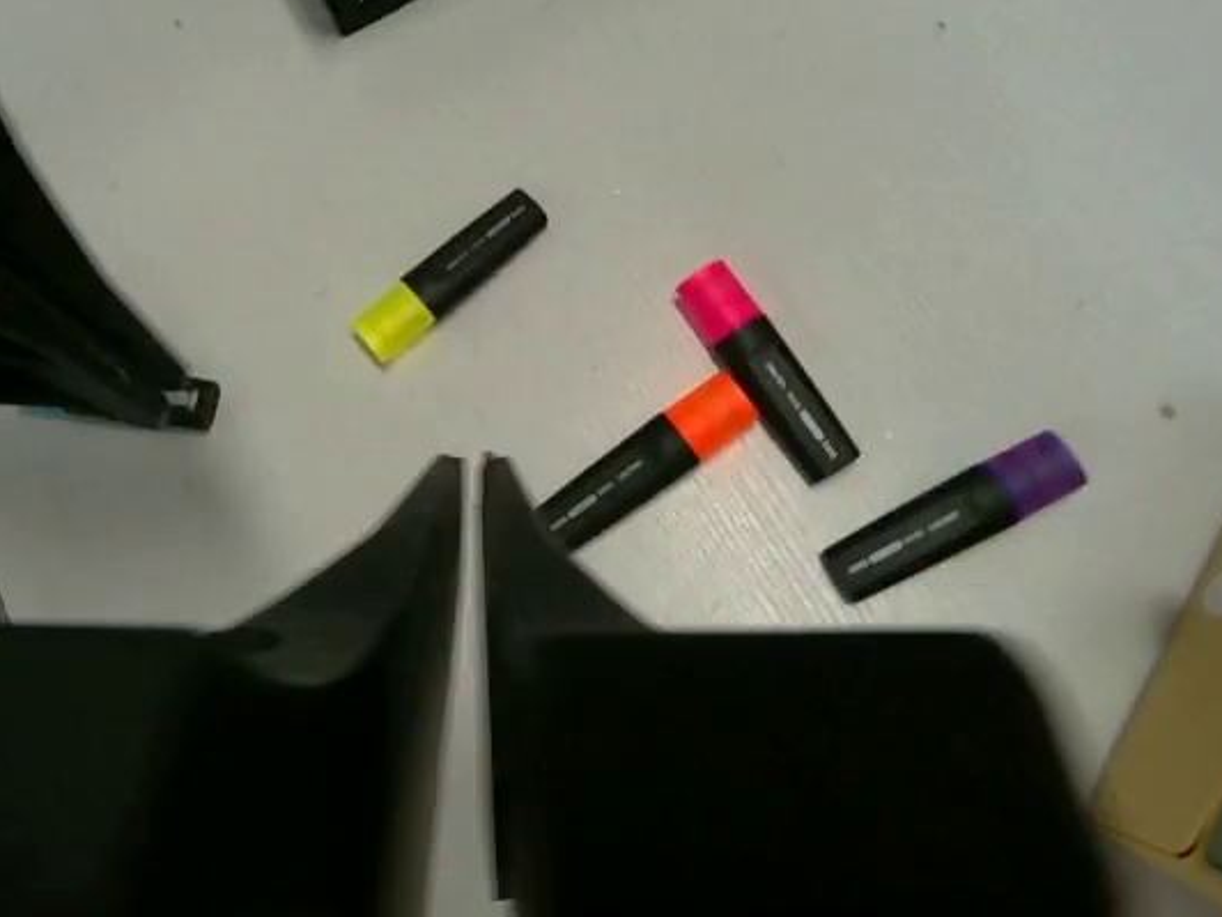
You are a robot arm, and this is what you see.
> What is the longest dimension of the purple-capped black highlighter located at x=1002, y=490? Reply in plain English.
Around 0.107 metres long.
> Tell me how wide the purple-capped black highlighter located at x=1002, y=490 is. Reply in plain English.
Looks like 0.026 metres.
